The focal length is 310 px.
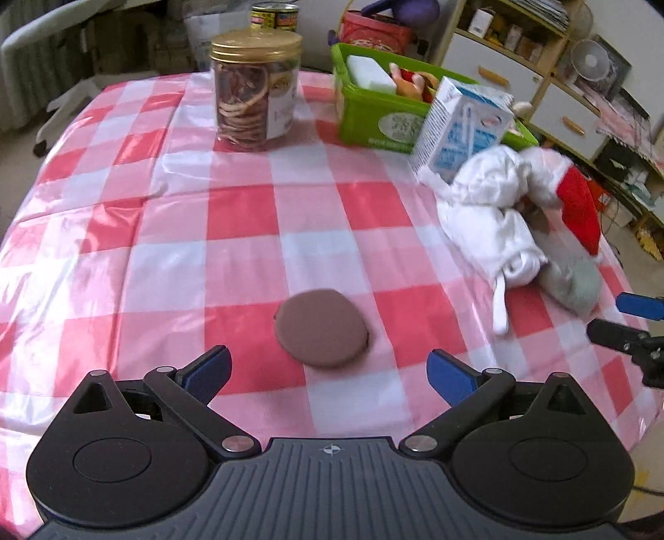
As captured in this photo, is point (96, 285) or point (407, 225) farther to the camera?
point (407, 225)

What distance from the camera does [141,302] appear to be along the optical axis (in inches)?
6.85

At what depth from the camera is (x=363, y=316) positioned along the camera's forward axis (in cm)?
19.7

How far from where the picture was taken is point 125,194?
0.220 meters

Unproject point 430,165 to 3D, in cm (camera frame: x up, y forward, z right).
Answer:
(10.8, 26.5, 9.2)

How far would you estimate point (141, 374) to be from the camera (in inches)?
5.90

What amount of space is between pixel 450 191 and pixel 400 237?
0.064 metres

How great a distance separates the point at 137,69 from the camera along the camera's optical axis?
3.211 feet

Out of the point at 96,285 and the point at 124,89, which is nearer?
the point at 96,285

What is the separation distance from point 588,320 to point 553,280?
90 millimetres

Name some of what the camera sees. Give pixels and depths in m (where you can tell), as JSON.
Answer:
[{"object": "tin can", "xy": [274, 16], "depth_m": 0.229}, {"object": "clear jar", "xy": [255, 89]}, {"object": "bench", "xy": [165, 232], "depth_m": 0.206}]

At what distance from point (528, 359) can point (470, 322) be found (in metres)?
0.060

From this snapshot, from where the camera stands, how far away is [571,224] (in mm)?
236

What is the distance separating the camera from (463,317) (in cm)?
20.6

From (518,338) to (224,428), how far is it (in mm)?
221

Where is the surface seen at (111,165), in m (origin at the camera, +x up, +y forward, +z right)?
(0.115, 0.237, -0.219)

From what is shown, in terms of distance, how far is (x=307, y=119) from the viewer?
317 mm

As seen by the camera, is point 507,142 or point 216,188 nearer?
point 216,188
